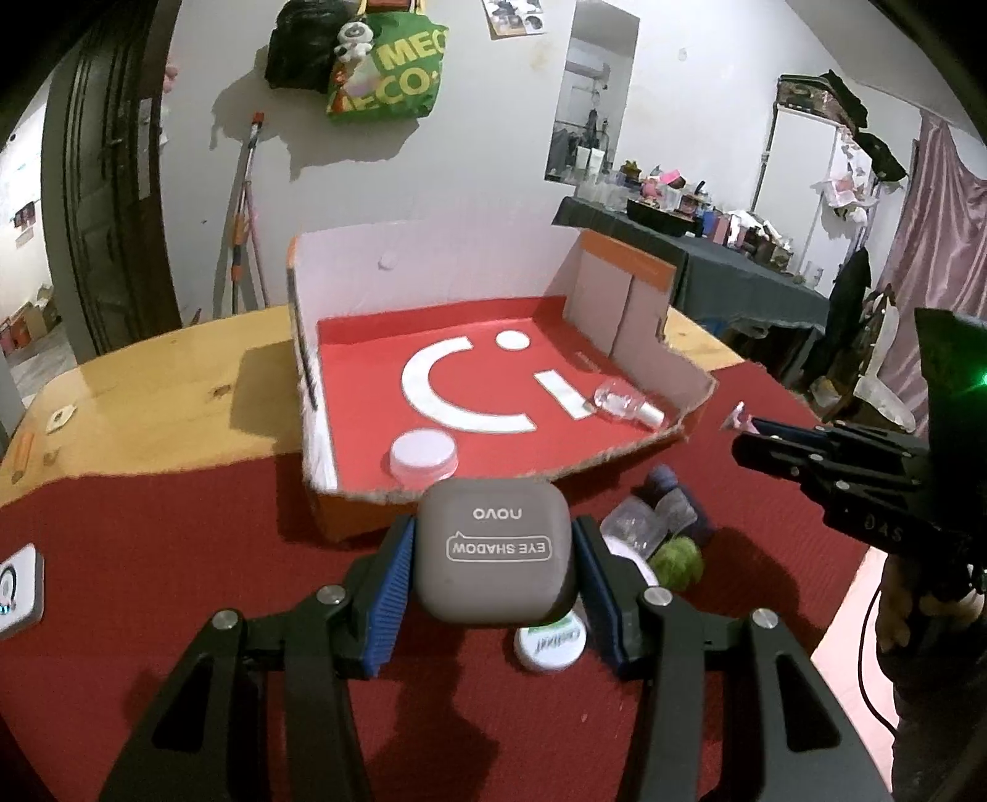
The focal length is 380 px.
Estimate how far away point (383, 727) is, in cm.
11.7
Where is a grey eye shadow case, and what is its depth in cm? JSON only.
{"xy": [492, 559], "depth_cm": 10.2}
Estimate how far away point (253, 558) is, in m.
0.163
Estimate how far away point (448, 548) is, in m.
0.102
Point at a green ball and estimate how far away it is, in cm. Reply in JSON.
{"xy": [677, 559], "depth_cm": 16.8}
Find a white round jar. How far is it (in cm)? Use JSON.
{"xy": [424, 455], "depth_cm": 20.9}
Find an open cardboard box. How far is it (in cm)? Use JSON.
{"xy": [346, 512], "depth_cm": 16.3}
